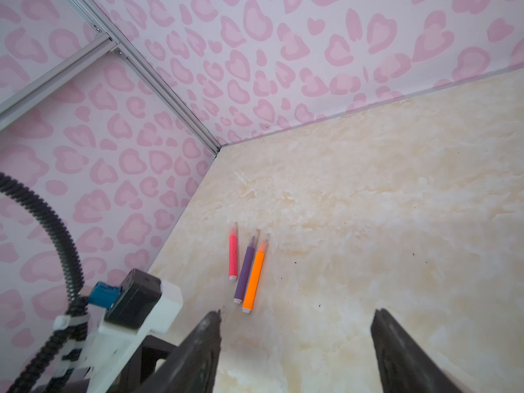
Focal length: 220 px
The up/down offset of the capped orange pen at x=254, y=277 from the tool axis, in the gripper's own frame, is 8.2 inches down.
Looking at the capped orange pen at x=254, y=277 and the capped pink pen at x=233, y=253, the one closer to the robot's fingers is the capped orange pen.
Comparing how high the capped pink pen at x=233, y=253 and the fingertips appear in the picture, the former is higher.
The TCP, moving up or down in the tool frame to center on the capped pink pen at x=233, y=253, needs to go 8.4 inches down.
